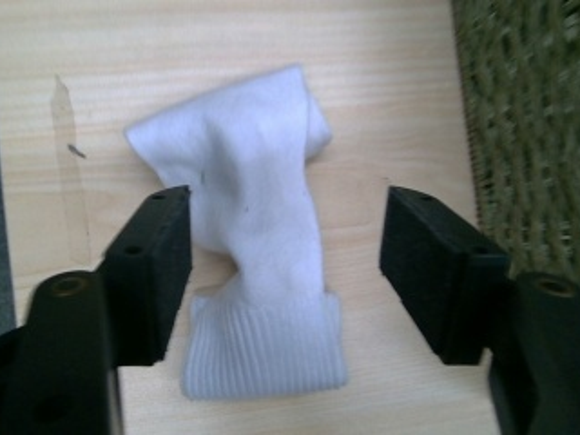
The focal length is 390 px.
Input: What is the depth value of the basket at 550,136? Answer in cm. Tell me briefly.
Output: The basket at 550,136 sits 16.4 centimetres from the camera.
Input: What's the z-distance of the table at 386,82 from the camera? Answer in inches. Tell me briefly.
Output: Relative to the camera, the table at 386,82 sits at a depth of 8.3 inches.
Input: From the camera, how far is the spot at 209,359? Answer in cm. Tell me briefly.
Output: In camera coordinates, the spot at 209,359 has a depth of 16.6 centimetres.
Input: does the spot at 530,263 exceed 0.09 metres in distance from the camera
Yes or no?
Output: yes
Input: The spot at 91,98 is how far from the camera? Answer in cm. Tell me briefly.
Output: In this image, the depth of the spot at 91,98 is roughly 18.6 centimetres.
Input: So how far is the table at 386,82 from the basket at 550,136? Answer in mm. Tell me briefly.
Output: The 3D distance between the table at 386,82 and the basket at 550,136 comes to 81 millimetres.
